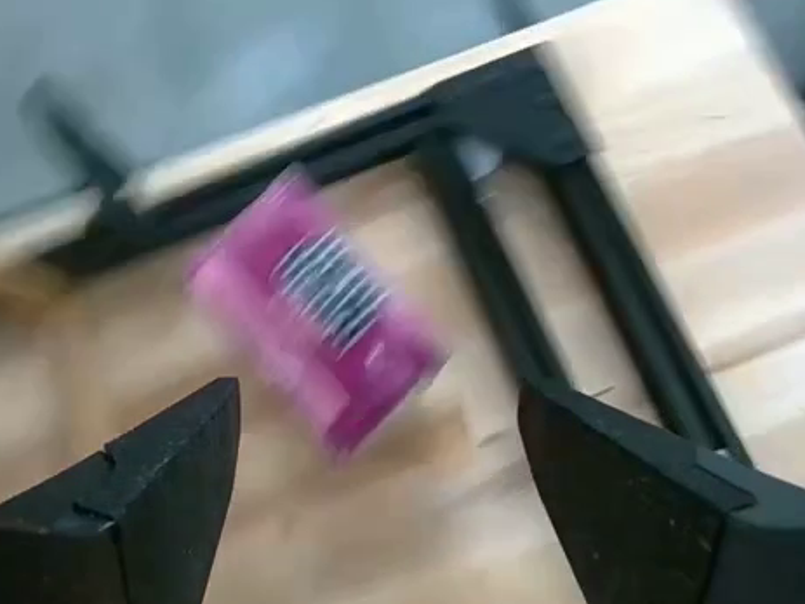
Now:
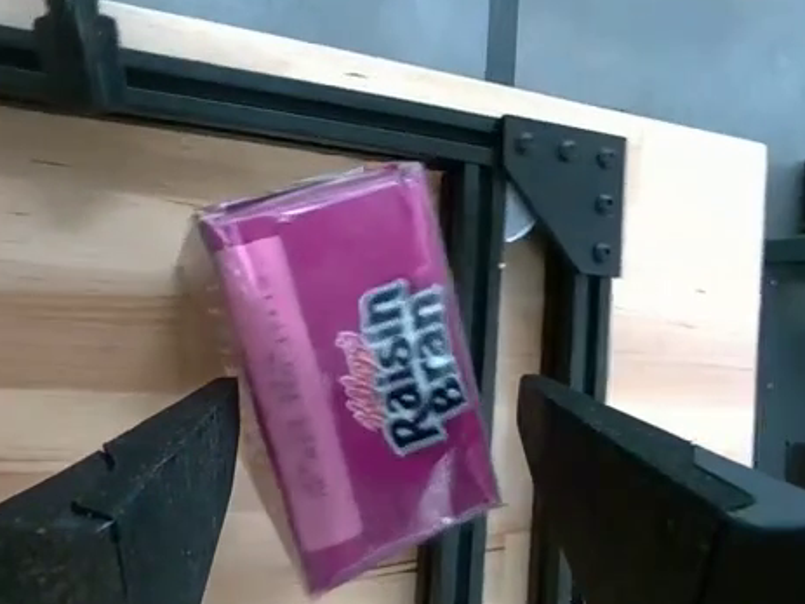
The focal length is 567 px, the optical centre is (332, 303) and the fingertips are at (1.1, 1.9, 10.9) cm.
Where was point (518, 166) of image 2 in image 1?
[464, 114]
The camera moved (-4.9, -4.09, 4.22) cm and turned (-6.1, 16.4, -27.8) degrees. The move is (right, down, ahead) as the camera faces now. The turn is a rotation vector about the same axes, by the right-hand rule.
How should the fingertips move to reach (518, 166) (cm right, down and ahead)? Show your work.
Match in image 1: (464, 114)
Lens distortion: small
Without the rotation = (464, 114) rotated by (6.1, -16.4, 27.8) degrees = (393, 102)
Parallax in x = 393 - 518 = -125 px
Pixels from centre = 393 - 332 = 61 px
Depth = (focal length * move right - pixels from centre * move ahead) / parallax = (567 * (-4.9) - 61 * 4.22) / (-125) = (-2778.3 - 257.42) / (-125) = -3035.72 / (-125) = 24.3 cm
Right of the camera = (x - centre x) * depth / focal length = (518 - 332) * 24.3 / 567 = 8.0 cm
Down from the camera = (y - centre y) * depth / focal length = (166 - 303) * 24.3 / 567 = -5.9 cm
From the fingertips = (right, down, depth) - fingertips = (8.0, -5.9, 24.3) - (1.1, 1.9, 10.9) = (6.9, -7.8, 13.4) cm
Would the fingertips close on that exact spot? no
